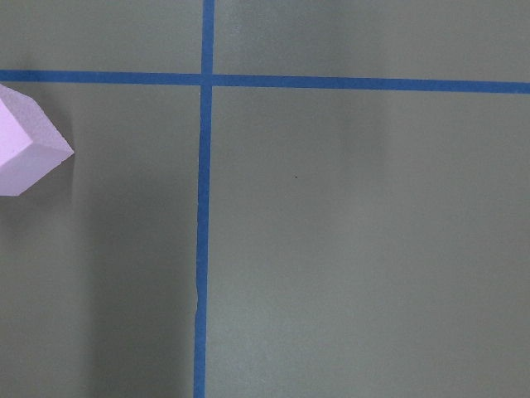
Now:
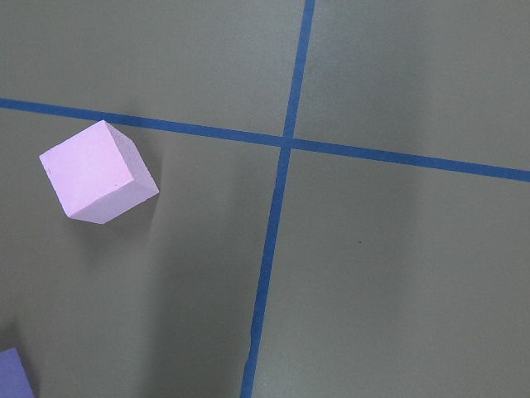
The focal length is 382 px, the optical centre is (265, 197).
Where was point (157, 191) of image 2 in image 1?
[72, 152]
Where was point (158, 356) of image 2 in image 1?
[104, 321]
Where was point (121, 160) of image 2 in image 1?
[14, 121]
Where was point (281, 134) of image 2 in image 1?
[199, 71]
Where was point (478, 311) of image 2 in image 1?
[418, 229]
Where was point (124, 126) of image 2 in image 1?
[19, 83]
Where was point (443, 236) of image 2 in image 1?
[379, 160]
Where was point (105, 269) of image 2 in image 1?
[31, 243]
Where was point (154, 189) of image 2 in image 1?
[67, 149]
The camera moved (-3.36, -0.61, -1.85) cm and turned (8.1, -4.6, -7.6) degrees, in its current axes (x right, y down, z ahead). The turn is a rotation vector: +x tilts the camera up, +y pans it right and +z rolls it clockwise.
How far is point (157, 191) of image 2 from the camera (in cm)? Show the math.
Match in image 1: (72, 152)
Lens distortion: small
With the camera's turn undone = (72, 152) rotated by (-8.1, 4.6, 7.6) degrees = (115, 185)
Shift in x = 115 − 157 = -42 px
Pixels from centre = 115 − 265 = -150 px
Depth = (focal length × move right − pixels from centre × move ahead) ÷ shift = (382 × (-3.36) − (-150) × (-1.85)) ÷ (-42) = (-1283.52 − 277.5) ÷ (-42) = -1561.02 ÷ (-42) = 37.2 cm
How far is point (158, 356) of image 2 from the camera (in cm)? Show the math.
Match in image 1: (104, 321)
Lens distortion: small
With the camera's turn undone = (104, 321) rotated by (-8.1, 4.6, 7.6) degrees = (113, 357)
Shift in x = 113 − 158 = -45 px
Pixels from centre = 113 − 265 = -152 px
Depth = (focal length × move right − pixels from centre × move ahead) ÷ shift = (382 × (-3.36) − (-152) × (-1.85)) ÷ (-45) = (-1283.52 − 281.2) ÷ (-45) = -1564.72 ÷ (-45) = 34.8 cm
